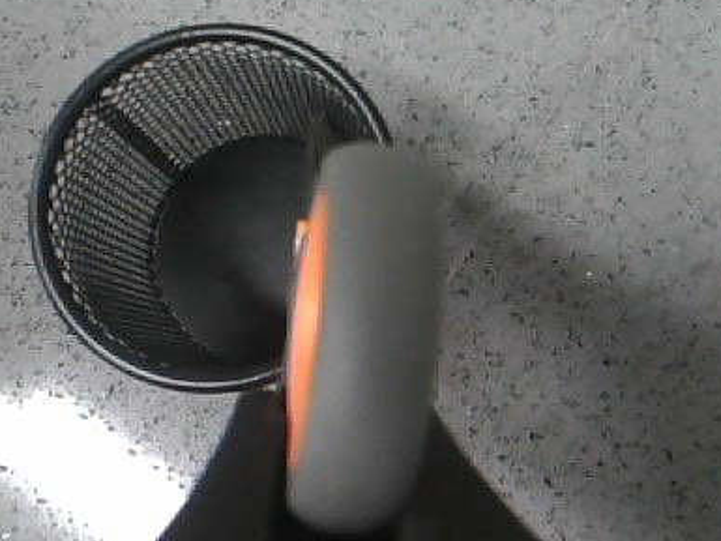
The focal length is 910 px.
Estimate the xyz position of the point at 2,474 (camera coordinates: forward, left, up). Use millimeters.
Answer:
(300, 116, -66)

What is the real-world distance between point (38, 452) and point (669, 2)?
10.22 inches

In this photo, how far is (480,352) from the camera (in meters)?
0.301

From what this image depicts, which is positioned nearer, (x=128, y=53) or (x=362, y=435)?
(x=362, y=435)

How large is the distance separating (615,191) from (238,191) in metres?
0.125

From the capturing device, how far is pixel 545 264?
11.98 inches

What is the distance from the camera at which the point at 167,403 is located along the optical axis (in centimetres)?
30.2

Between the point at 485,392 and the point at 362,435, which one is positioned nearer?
the point at 362,435

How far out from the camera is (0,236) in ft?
1.018

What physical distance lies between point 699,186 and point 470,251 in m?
0.078

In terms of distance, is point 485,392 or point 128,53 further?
point 485,392

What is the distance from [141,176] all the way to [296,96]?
5.3 cm

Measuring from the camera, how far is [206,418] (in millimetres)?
301

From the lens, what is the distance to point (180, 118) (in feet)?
0.862

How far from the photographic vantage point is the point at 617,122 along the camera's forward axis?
0.310m

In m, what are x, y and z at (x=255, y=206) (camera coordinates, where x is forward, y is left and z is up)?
(0.302, 0.035, 0.021)

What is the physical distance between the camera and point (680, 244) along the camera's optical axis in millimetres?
304

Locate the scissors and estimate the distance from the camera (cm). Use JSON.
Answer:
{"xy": [356, 341], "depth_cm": 7.4}
